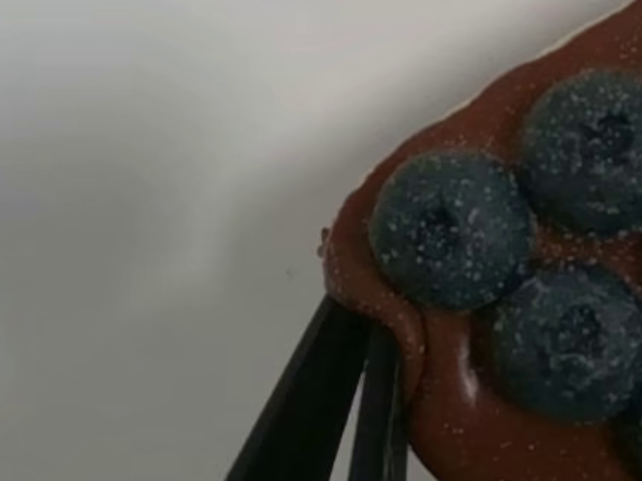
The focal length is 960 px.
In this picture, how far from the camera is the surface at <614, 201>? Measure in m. 0.087
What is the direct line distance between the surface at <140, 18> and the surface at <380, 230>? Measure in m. 0.090
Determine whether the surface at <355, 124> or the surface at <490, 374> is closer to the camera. surface at <490, 374>
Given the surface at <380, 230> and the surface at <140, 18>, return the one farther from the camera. surface at <140, 18>
